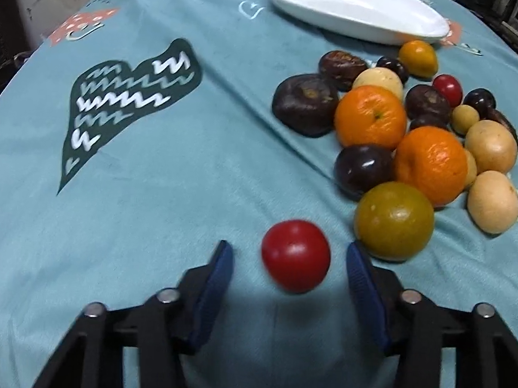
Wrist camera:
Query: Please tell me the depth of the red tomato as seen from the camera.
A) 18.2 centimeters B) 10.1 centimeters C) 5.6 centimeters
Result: B
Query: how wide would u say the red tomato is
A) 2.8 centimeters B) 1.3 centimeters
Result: A
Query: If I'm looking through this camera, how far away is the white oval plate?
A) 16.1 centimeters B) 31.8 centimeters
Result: B
